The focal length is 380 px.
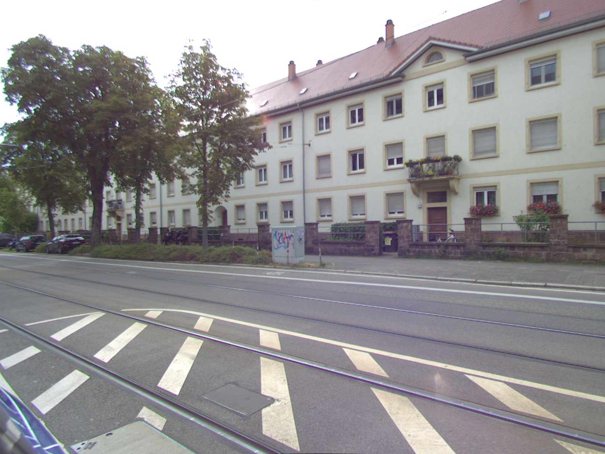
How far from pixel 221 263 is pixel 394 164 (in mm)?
12458

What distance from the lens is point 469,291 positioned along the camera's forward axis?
26.1 ft

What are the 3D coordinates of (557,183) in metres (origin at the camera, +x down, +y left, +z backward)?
(-2.02, -12.25, -17.53)

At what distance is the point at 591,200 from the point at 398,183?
9.67 meters

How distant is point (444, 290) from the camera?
8.31 meters

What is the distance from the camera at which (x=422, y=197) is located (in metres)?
21.8

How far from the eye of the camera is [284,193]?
95.0ft

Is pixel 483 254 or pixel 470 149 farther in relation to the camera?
pixel 470 149

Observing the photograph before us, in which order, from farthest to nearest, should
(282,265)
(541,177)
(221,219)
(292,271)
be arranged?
(221,219) > (541,177) > (282,265) > (292,271)

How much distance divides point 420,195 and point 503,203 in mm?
4542

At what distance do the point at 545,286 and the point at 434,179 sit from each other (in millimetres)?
12649

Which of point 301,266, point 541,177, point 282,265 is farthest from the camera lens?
point 541,177

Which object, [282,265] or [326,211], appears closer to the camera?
[282,265]

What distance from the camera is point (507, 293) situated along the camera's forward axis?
7.85 meters

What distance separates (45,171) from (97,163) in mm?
9670

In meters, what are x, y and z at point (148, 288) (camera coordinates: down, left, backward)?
(1.59, 4.09, -10.29)

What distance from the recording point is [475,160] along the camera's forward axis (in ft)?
64.9

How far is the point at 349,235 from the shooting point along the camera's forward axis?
1839cm

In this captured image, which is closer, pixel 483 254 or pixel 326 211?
pixel 483 254

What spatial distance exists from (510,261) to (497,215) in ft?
22.6

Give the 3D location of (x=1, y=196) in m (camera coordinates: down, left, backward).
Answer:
(-2.98, 29.78, -38.86)

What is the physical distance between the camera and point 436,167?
21254 millimetres

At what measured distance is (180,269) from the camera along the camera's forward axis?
48.1 ft
